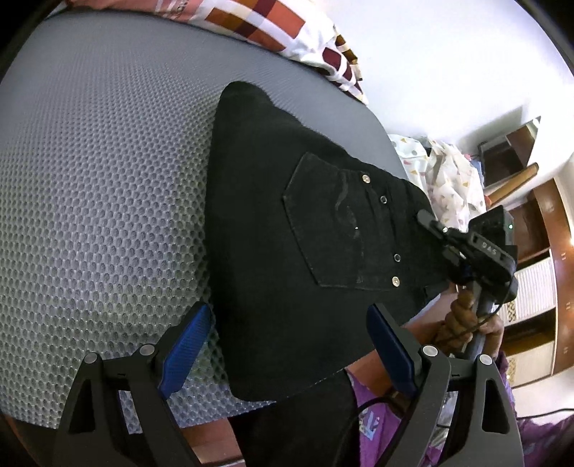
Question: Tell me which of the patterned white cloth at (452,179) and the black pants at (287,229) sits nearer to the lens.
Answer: black pants

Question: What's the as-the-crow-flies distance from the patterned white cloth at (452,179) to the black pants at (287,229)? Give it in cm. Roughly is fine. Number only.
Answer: 97

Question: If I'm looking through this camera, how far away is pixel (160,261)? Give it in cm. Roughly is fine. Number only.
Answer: 11

